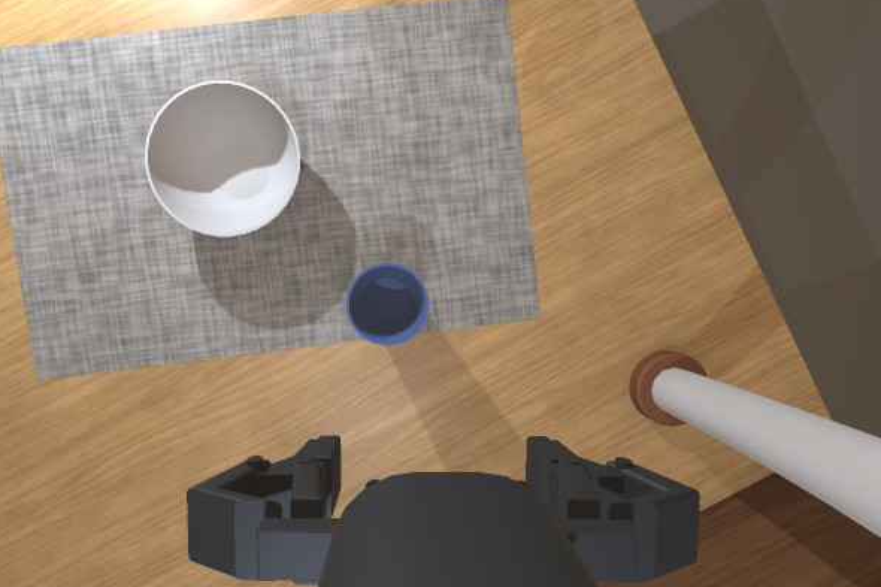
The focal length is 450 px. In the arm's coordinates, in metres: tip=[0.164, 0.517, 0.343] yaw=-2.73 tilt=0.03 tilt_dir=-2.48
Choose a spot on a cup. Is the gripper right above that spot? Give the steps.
Cup: pixel (387, 303)
Spot straight below the gripper: (403, 329)
Error right in the image ≈ -0.018 m
Error up in the image ≈ 0.031 m
Image right, in the arm's axes = (cos(yaw), sin(yaw)) = (cos(-2.73), sin(-2.73)) = (-0.916, -0.400)
Image up, in the arm's axes = (-sin(yaw), cos(yaw)) = (0.400, -0.916)
Move = error right × image right + error up × image up = -0.018 × (-0.916, -0.400) + 0.031 × (0.400, -0.916) = (0.029, -0.021) m
Target = tip + move = (0.164, 0.517) + (0.029, -0.021) = (0.193, 0.496) m
Length of the move = √(0.029² + (-0.021)²) = 0.036 m
Lined up (within 0.02 m)? 0.036 ≥ 0.02, so no
